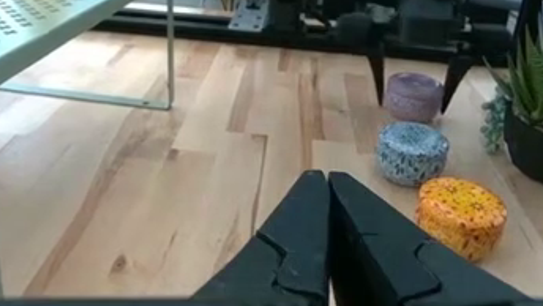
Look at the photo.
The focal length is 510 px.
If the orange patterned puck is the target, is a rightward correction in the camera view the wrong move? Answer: No.
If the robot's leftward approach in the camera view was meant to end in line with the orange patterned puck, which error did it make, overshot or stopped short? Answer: Overshot.
